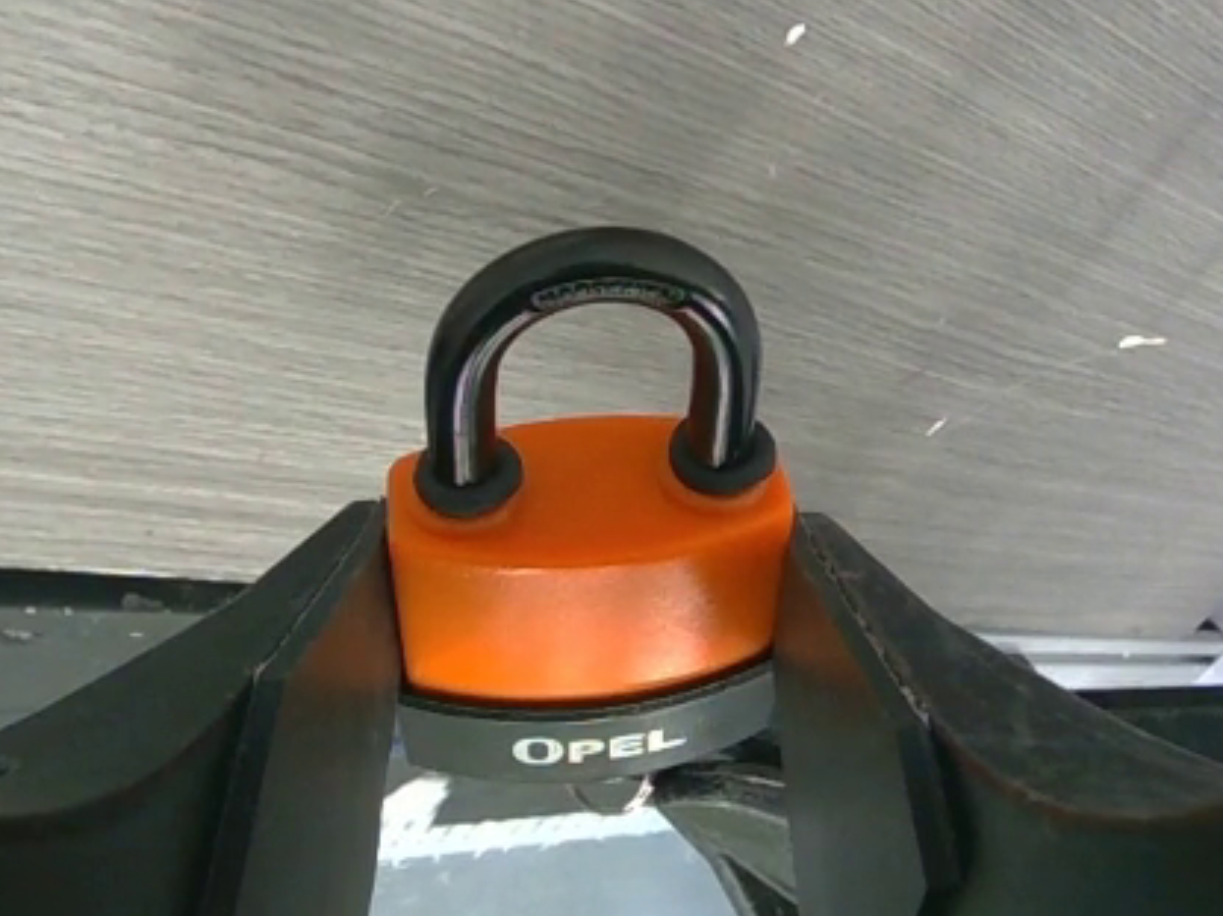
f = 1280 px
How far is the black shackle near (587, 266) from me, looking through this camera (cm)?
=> 11.2
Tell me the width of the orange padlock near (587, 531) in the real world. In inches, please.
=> 1.7
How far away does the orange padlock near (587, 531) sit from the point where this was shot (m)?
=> 0.131
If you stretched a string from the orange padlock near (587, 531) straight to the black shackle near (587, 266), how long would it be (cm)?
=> 3.2
